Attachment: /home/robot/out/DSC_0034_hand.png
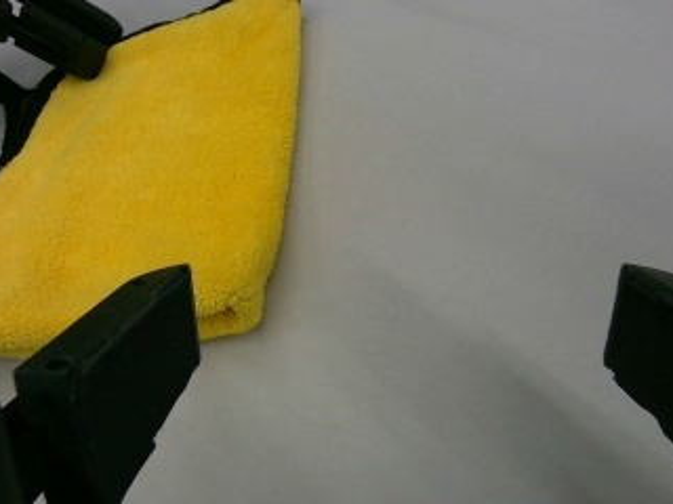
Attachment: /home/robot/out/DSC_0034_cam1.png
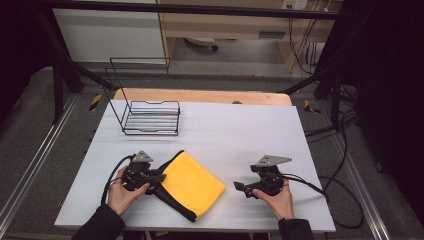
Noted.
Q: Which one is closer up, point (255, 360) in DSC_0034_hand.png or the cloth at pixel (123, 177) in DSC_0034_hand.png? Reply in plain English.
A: Of point (255, 360) in DSC_0034_hand.png and the cloth at pixel (123, 177) in DSC_0034_hand.png, the lower depth value goes to point (255, 360) in DSC_0034_hand.png.
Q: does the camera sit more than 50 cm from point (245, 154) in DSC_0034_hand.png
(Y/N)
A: N
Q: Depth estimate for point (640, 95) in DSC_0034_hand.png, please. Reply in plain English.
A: Point (640, 95) in DSC_0034_hand.png is at a depth of 17.9 cm.
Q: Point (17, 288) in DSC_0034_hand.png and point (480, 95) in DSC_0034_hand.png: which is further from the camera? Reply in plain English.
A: For point (17, 288) in DSC_0034_hand.png versus point (480, 95) in DSC_0034_hand.png, the deeper object is point (480, 95) in DSC_0034_hand.png.
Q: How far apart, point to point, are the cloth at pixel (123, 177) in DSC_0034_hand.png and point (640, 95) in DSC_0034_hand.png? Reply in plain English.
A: As the crow flies, the cloth at pixel (123, 177) in DSC_0034_hand.png to point (640, 95) in DSC_0034_hand.png is 21.7 cm.
